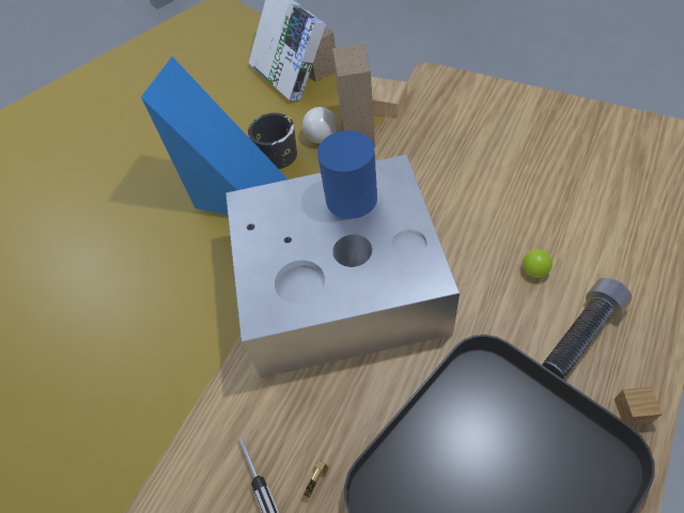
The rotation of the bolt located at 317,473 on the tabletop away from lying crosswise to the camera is 62°.
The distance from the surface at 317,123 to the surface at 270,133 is 2.3 inches.
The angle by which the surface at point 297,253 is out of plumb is 90°.
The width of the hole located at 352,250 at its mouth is 1.3 inches.
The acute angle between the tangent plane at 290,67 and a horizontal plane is 58°.
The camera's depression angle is 55°.
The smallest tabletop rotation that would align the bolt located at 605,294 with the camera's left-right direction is 47°.
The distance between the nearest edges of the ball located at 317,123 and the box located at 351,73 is 0.2 inches.
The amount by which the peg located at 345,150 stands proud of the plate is 2.3 inches.
